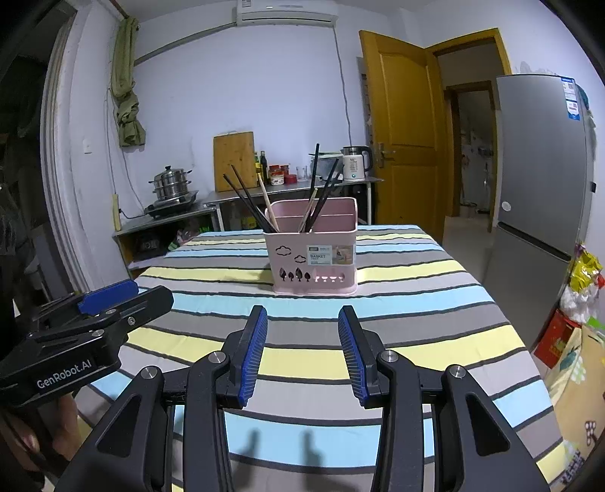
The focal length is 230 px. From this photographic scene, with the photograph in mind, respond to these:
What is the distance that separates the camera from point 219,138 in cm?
152.9

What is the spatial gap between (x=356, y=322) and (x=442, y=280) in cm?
33.6

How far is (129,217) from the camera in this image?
136.9 centimetres

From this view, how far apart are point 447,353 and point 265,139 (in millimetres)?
1785

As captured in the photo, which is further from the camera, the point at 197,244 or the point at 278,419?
the point at 197,244

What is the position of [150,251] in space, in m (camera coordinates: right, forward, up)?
(-1.030, 1.355, 0.018)

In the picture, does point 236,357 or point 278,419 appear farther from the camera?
point 278,419

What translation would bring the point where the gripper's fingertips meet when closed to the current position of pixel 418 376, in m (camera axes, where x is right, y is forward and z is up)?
(0.039, -0.065, -0.005)

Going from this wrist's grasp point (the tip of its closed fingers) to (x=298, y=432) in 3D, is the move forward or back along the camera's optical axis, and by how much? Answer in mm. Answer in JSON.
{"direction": "forward", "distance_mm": 42}

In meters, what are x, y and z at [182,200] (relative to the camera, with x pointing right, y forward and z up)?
(-0.712, 1.248, 0.320)

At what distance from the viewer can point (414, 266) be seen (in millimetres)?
417

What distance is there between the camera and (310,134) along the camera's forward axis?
1690 mm

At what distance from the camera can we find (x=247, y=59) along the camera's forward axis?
4.368 ft

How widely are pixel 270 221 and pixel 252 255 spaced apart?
0.558ft

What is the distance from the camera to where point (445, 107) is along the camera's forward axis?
228.7 centimetres

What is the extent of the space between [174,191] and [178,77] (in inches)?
39.47

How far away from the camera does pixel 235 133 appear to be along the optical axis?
1532mm

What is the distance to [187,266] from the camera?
1.703ft

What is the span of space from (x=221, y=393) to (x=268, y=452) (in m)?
0.161

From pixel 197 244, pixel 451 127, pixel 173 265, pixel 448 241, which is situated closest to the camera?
pixel 173 265

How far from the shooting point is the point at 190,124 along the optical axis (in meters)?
1.439

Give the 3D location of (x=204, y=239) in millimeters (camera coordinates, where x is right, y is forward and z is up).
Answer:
(-320, 726, 47)

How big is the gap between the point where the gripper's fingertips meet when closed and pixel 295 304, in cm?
23.1

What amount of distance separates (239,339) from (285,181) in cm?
167.7

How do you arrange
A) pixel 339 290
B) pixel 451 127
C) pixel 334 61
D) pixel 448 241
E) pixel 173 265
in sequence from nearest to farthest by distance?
1. pixel 339 290
2. pixel 173 265
3. pixel 334 61
4. pixel 448 241
5. pixel 451 127

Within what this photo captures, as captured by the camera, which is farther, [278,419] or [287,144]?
[287,144]

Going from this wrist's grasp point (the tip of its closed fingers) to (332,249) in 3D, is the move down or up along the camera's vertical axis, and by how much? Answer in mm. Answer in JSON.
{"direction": "up", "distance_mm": 43}
